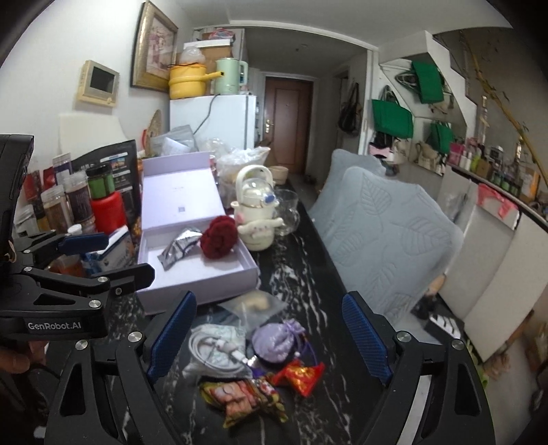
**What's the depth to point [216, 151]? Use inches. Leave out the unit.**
34.6

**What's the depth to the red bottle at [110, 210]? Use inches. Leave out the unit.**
15.7

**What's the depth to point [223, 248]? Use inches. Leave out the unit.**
17.8

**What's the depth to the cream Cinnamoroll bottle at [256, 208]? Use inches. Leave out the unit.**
17.7

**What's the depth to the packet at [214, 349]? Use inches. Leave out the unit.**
9.2

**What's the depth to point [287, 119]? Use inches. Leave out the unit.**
140.6

